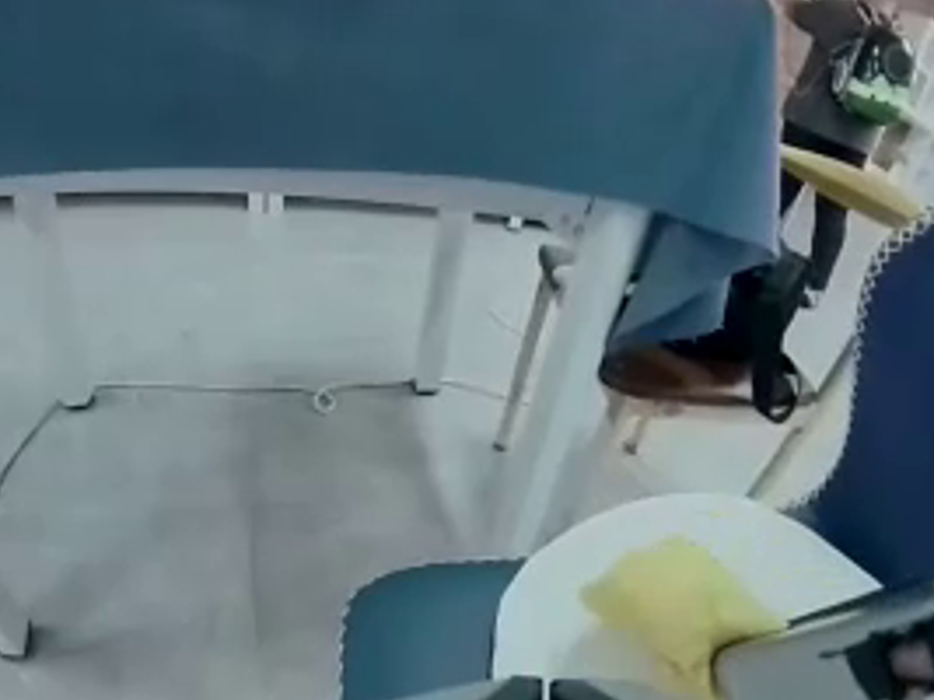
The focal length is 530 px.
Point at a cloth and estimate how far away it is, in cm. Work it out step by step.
Position in the image: (666, 593)
Endpoints: (645, 653), (720, 565)
Size in pixels = √((720 − 645)² + (653 − 565)²) = 116 px
True size ≈ 5.0 cm
Depth = focal length × true size ÷ size in pixels = 530 × 5.0 ÷ 116 = 22.8 cm
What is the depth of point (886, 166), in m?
3.490
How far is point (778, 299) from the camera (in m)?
0.535
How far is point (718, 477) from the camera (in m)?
1.206
